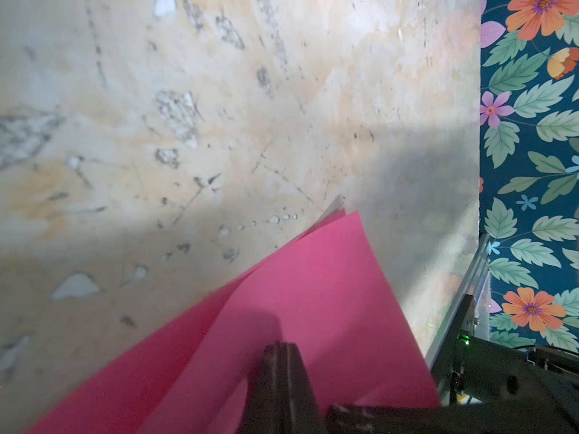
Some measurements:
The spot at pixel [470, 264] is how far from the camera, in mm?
385 millimetres
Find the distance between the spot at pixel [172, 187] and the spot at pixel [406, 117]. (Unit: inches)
7.1 inches
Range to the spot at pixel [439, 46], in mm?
234 millimetres
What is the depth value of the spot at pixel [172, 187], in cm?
7.0 centimetres
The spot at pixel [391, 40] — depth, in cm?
16.4 centimetres
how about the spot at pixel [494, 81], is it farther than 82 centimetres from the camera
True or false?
False
